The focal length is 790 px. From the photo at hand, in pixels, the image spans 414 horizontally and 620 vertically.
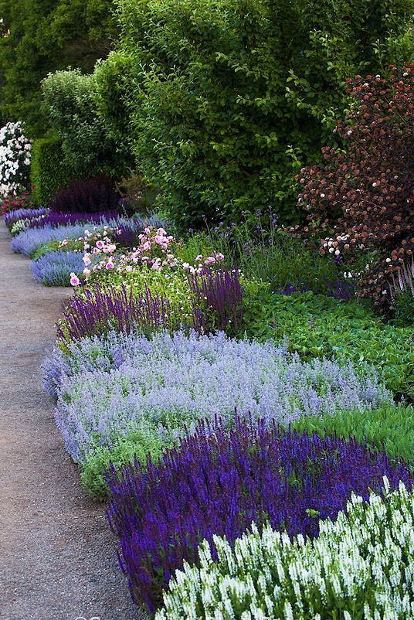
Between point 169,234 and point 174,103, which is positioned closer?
point 174,103

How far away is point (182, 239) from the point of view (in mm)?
10086

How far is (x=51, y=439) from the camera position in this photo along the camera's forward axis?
5086mm

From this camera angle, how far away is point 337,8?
8837 mm

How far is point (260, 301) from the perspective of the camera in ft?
23.1

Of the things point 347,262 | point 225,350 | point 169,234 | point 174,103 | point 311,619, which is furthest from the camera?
point 169,234

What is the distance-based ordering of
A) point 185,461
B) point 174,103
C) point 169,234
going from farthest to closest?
point 169,234 → point 174,103 → point 185,461

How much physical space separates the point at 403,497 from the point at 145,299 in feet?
13.3

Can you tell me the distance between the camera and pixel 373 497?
2780 millimetres

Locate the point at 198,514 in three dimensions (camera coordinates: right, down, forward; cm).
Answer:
(-3, 78, 301)

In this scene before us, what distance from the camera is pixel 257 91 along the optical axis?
9.22m

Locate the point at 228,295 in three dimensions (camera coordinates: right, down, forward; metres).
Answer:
(0.18, -0.12, 6.68)

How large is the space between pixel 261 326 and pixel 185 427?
7.39ft

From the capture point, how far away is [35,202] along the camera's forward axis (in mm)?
22186

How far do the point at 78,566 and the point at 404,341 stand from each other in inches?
117

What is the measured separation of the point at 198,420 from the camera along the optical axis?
418 cm

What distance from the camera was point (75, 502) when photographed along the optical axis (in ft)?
13.6

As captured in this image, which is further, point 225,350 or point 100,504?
point 225,350

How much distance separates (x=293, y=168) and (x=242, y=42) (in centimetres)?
159

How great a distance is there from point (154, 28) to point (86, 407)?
260 inches

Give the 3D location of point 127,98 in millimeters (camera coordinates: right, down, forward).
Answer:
(-1383, -3656, 13577)

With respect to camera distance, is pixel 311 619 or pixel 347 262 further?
pixel 347 262

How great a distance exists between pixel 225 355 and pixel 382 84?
4.85 metres
